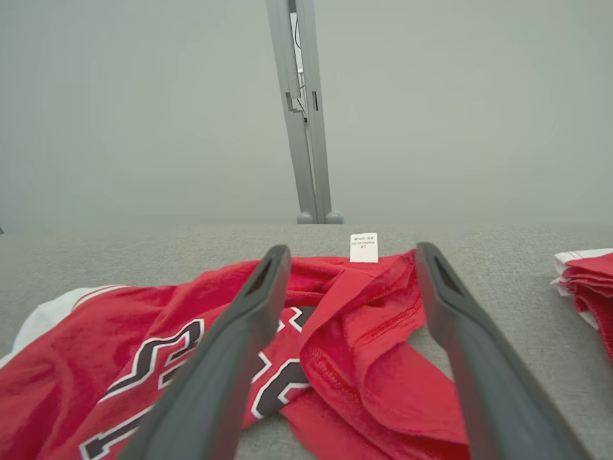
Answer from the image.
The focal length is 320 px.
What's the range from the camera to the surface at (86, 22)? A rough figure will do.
65 centimetres or so.
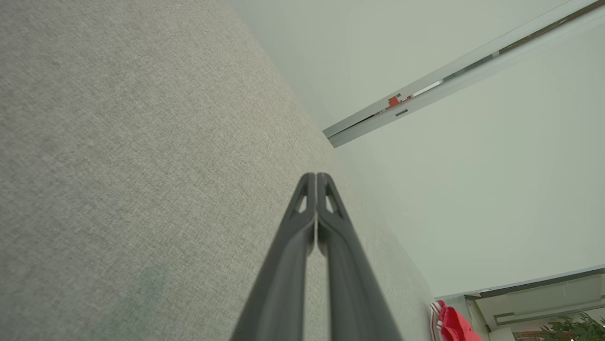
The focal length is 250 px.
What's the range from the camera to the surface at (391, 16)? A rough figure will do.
57 centimetres or so.
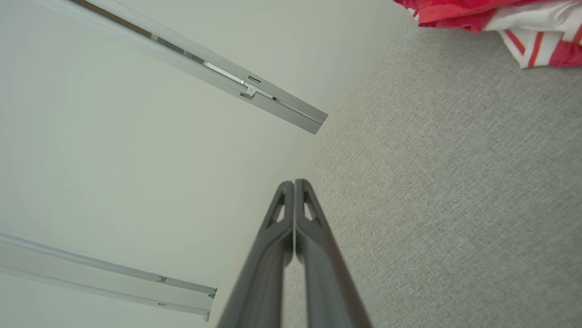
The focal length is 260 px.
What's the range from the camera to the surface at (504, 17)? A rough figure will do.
17 centimetres or so.
